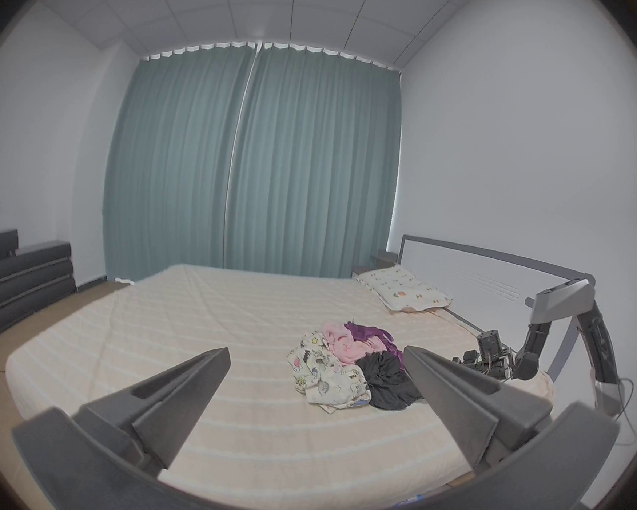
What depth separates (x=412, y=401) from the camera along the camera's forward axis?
41.9 centimetres

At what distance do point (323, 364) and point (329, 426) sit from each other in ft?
0.572

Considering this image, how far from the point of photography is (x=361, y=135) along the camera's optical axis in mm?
1757

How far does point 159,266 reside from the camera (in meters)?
1.659

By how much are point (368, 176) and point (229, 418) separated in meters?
2.077

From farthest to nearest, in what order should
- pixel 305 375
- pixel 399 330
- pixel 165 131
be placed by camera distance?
pixel 165 131 > pixel 399 330 > pixel 305 375

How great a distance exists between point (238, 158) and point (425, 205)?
174.0 centimetres

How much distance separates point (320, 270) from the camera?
1.954 m

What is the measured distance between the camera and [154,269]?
1652mm

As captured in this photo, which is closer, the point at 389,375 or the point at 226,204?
the point at 389,375

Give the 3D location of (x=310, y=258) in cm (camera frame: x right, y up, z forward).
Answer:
(-8.5, -3.3, 191.1)

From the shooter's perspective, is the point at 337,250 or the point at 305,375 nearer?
the point at 305,375

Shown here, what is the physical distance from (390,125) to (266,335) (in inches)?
90.28

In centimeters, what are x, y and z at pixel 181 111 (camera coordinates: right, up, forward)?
(-142.0, 150.5, 139.5)

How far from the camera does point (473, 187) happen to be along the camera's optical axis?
94.3 centimetres

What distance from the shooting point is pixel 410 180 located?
5.401 feet

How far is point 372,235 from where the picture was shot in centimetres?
199.5

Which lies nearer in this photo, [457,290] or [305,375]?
[305,375]

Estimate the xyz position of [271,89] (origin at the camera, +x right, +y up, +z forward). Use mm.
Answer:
(-470, 1701, 1519)

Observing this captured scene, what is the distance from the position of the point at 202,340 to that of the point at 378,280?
1217 millimetres

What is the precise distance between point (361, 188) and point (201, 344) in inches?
73.08

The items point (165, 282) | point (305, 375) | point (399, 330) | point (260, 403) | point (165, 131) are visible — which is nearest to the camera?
point (260, 403)

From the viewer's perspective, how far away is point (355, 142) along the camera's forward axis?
176.5cm
